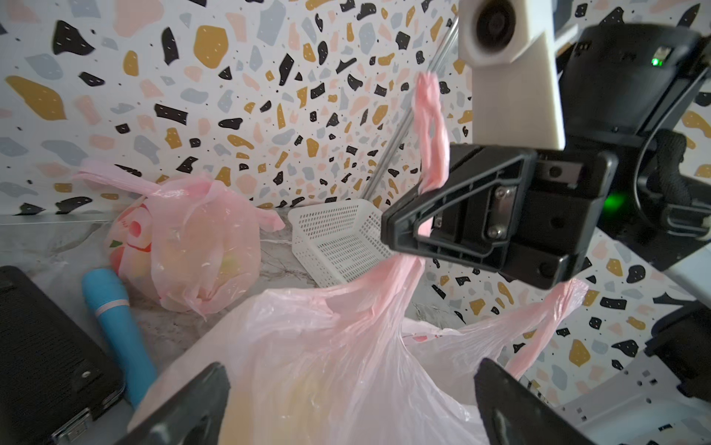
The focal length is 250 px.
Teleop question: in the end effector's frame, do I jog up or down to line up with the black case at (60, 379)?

down

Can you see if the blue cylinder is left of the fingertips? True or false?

true

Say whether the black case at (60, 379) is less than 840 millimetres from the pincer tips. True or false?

true

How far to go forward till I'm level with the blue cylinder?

221 millimetres

